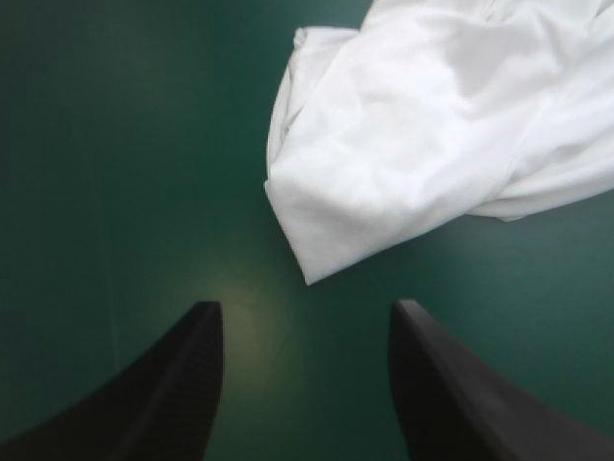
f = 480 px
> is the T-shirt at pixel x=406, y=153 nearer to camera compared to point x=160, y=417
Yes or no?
no
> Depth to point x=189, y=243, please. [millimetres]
approximately 317 millimetres
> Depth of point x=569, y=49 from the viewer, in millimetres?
approximately 255 millimetres
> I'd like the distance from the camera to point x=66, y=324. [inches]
approximately 13.2 inches
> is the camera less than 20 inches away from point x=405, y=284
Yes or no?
yes
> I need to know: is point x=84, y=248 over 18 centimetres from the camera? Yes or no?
yes
